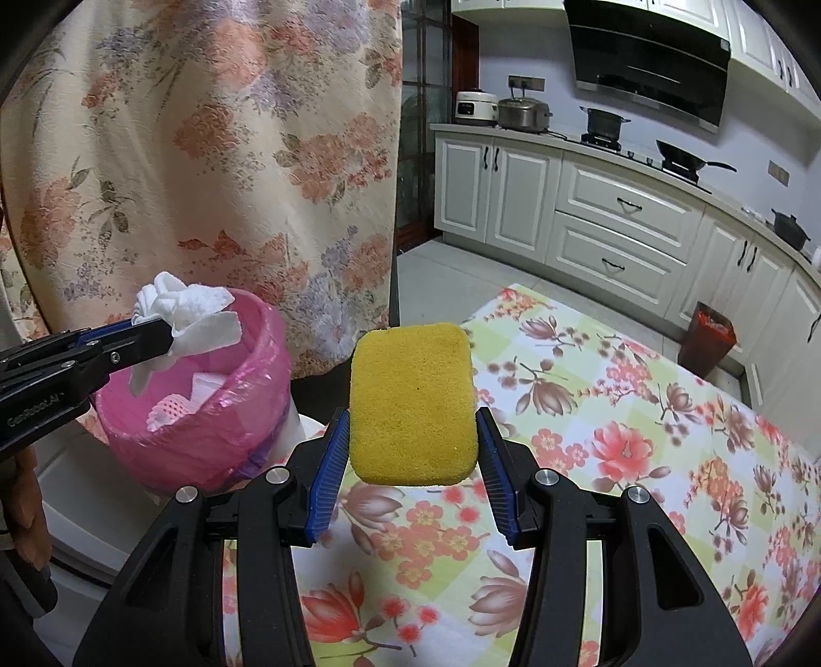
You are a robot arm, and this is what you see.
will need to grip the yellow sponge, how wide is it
1.9 inches
